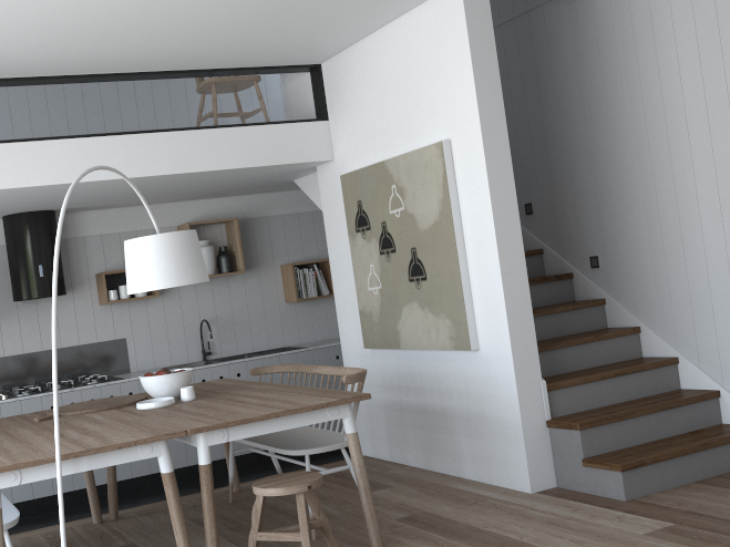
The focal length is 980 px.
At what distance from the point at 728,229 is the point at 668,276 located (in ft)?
1.74

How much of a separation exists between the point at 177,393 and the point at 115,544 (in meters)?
0.92

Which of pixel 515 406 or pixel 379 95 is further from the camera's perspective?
pixel 379 95

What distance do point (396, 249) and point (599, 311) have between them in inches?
54.9

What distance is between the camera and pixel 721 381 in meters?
5.80

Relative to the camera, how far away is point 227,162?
6.62m

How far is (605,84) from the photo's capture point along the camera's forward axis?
6308 millimetres

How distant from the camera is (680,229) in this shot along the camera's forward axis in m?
5.93

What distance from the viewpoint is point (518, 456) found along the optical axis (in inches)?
218

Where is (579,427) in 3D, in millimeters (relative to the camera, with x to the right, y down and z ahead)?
(1133, 819, 5311)

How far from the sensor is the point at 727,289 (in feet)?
18.7

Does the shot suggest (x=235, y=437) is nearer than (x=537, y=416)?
Yes

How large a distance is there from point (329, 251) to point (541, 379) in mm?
2243

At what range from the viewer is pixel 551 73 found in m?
6.73

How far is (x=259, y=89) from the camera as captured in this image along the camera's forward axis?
22.5 ft

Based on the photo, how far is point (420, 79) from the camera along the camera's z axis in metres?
5.92

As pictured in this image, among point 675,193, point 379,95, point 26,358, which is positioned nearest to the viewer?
point 675,193

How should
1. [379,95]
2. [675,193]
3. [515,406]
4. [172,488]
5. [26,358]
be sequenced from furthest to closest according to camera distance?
[26,358]
[379,95]
[675,193]
[515,406]
[172,488]

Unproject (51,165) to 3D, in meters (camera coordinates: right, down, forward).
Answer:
(-1.99, -0.69, 6.06)

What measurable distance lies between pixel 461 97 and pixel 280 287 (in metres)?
3.66

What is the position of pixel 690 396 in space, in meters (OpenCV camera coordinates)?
(1.82, 0.69, 5.70)

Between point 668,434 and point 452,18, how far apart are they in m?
2.62

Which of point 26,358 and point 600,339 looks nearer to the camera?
point 600,339
